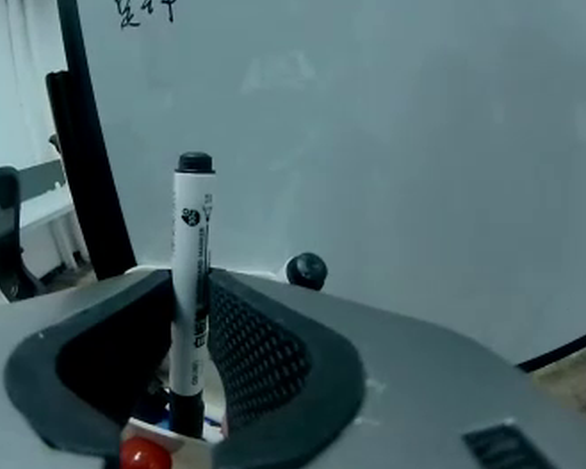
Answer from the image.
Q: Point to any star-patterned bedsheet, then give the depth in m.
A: I can't see the star-patterned bedsheet here.
